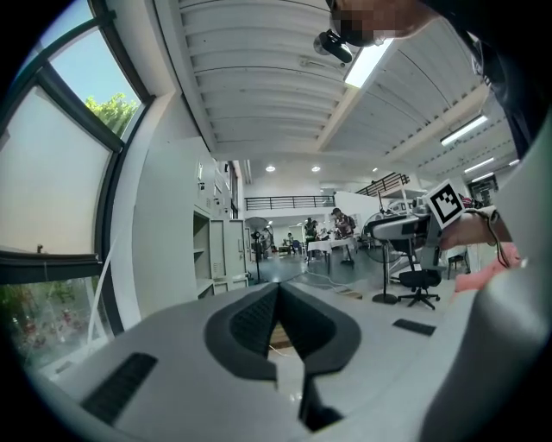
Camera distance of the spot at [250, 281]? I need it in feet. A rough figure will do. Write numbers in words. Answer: seven feet
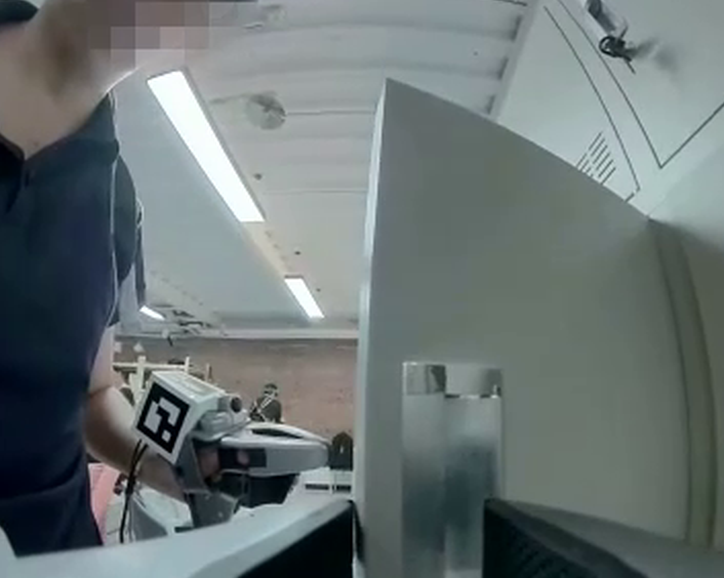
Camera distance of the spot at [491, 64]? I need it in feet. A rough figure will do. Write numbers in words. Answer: five feet
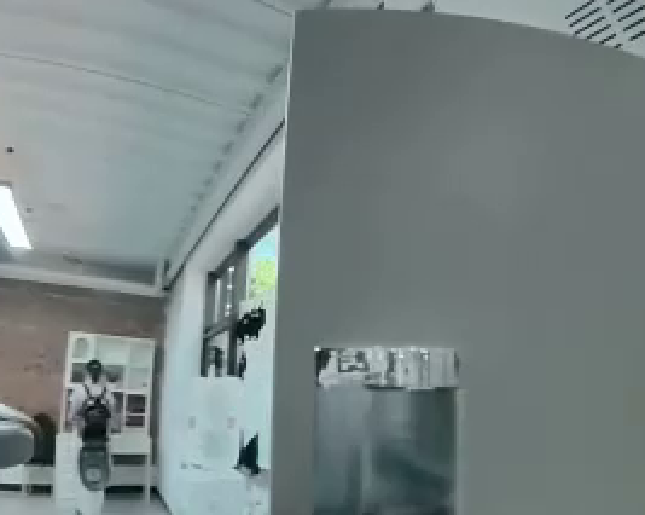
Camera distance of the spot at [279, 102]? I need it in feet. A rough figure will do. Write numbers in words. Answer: six feet
